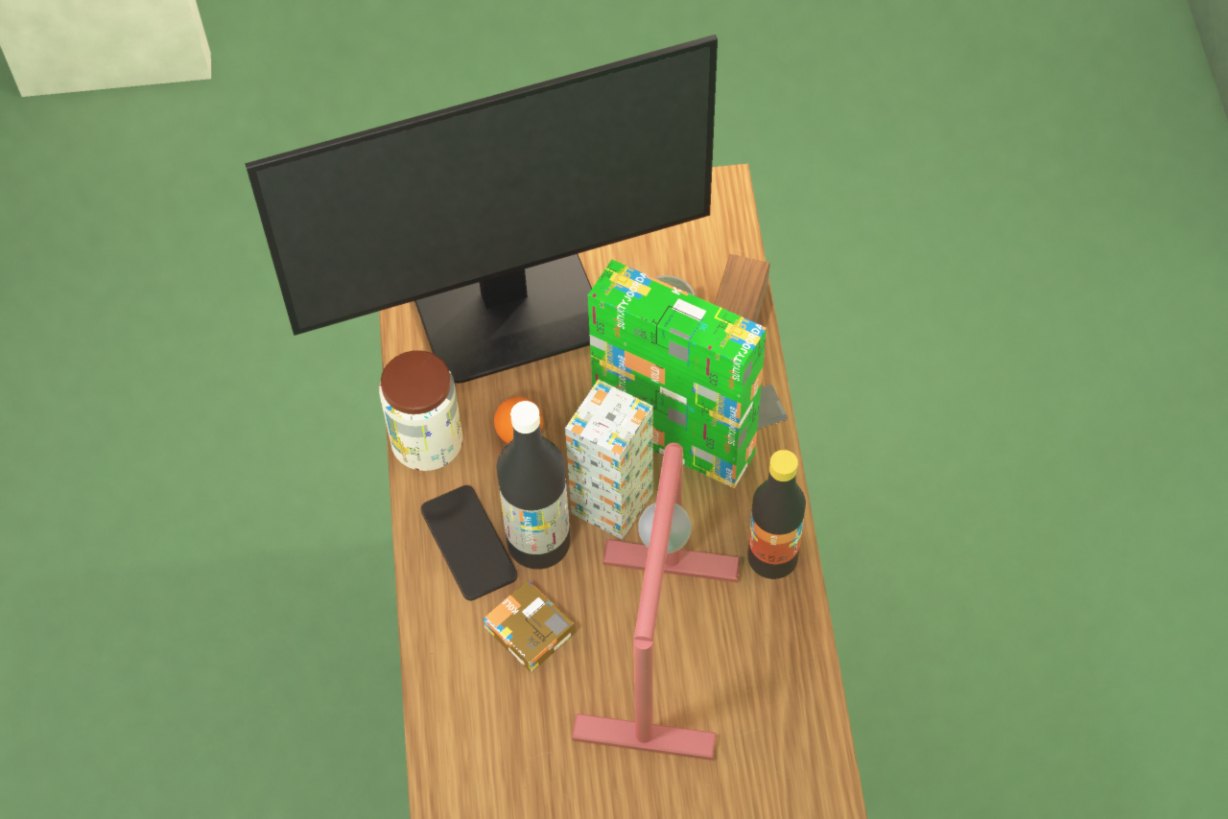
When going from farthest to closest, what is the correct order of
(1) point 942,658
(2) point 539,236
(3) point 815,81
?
(3) point 815,81 → (1) point 942,658 → (2) point 539,236

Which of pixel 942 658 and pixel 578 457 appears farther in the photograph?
pixel 942 658

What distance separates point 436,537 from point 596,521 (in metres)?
0.19

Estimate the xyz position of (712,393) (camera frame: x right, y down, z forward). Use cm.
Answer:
(11.1, -1.8, 227.4)

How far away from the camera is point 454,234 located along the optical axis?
238.7 centimetres

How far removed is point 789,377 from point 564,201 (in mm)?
993

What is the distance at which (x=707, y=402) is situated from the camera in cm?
229.5

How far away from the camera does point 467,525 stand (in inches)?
94.69

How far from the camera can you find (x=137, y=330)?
3.38 metres

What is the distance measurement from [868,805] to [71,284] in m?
1.60

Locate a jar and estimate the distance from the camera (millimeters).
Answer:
[421, 410], 2332 millimeters

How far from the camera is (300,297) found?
94.11 inches

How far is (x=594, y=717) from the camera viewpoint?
227.4 cm

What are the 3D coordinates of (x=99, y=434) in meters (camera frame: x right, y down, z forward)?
(-0.840, 0.042, 3.280)

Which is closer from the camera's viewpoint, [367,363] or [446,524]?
[446,524]

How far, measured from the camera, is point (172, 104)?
3629 millimetres

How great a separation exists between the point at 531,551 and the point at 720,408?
280 millimetres

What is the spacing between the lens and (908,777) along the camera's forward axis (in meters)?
2.96
